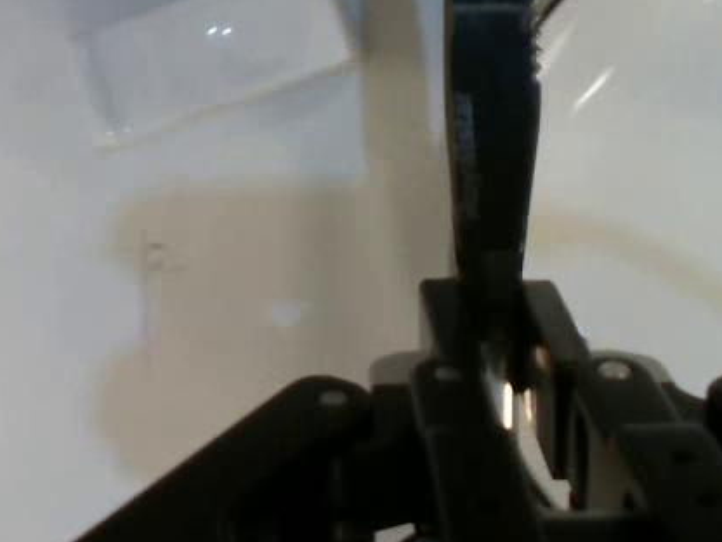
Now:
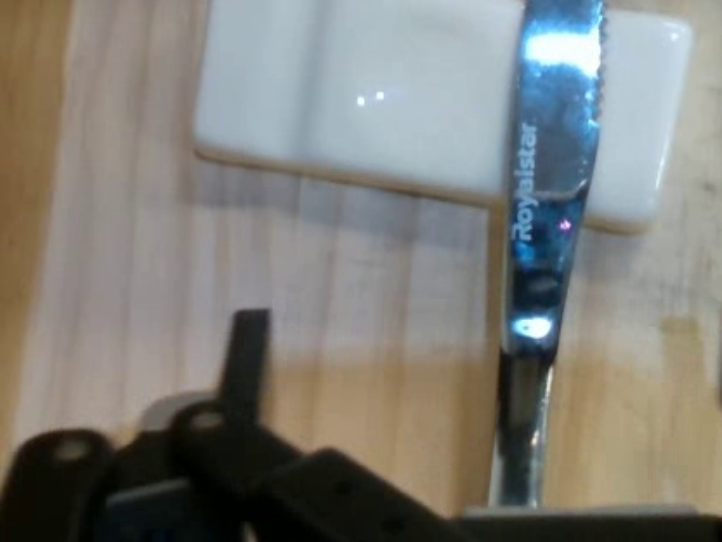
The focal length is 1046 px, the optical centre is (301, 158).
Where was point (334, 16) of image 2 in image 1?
out of view
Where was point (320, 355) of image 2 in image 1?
out of view
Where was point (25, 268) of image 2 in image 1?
out of view
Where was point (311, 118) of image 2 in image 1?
out of view
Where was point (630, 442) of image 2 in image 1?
out of view
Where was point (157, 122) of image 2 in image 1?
out of view
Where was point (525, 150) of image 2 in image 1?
out of view
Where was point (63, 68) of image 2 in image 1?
out of view
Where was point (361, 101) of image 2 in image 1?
out of view
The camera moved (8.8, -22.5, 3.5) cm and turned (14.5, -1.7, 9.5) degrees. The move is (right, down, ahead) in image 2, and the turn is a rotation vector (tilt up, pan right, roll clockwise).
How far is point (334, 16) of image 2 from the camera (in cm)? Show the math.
Same point in image 1: out of view, so can't triangulate
Depth by eye ≈ 23.2 cm
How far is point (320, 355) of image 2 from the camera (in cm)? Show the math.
Same point in image 1: out of view, so can't triangulate
Depth by eye ≈ 24.0 cm
